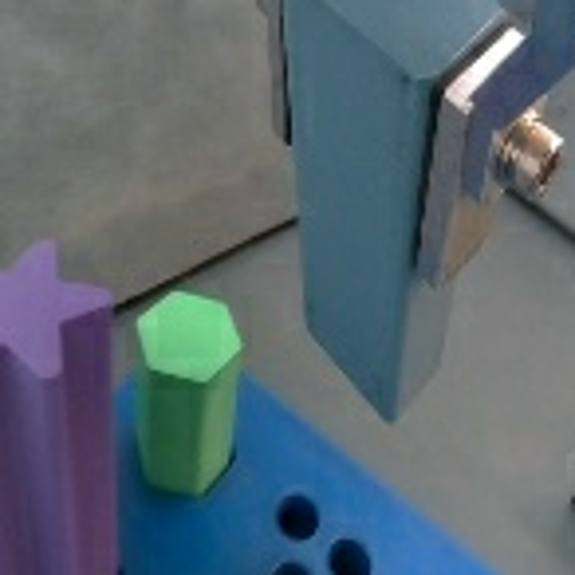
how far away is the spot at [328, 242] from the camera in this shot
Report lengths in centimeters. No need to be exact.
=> 16 centimeters
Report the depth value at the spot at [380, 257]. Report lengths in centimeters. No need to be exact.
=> 14 centimeters
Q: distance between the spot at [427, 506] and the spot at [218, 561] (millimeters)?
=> 143 millimeters
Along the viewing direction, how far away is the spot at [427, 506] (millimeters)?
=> 339 millimeters
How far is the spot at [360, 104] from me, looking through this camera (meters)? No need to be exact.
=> 0.12 meters
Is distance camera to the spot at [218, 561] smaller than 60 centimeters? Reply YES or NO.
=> YES
